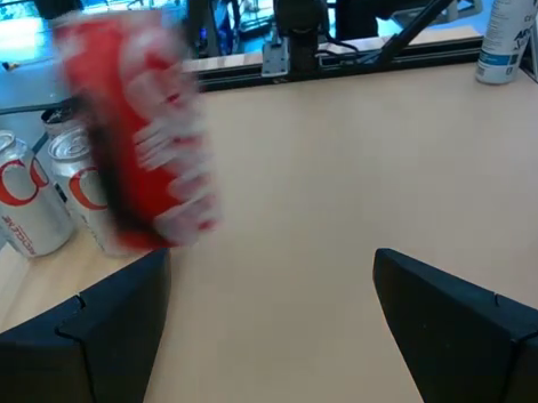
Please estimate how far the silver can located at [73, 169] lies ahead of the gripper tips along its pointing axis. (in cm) 20 cm
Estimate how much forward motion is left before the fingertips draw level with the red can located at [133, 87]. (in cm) 9 cm
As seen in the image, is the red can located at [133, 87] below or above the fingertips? Above
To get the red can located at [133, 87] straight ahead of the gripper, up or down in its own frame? Up
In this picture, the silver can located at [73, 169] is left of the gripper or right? Left
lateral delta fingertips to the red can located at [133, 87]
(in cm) 6 cm left
